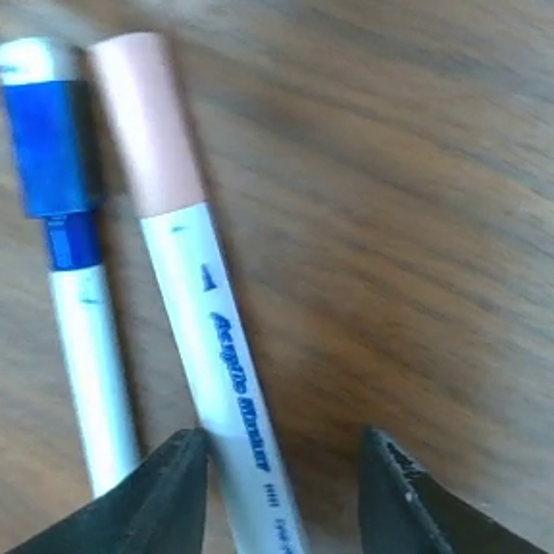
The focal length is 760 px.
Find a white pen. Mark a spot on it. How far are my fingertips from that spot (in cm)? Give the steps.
Where the fingertips would meet: pixel (279, 445), depth ≈ 14.9 cm
White pen: pixel (131, 64), depth ≈ 12.6 cm
Ahead = object depth - fingertip depth = 12.6 - 14.9 = -2.3 cm
Right of the fingertips ≈ -2.4 cm
Down from the fingertips ≈ -6.6 cm
Straight-line distance = √(ahead² + right² + down²) = √((-2.3)² + (-2.4)² + (-6.6)²) = 7.4 cm
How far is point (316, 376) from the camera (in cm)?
14.9
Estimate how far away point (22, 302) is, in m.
0.15
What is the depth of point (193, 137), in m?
0.14
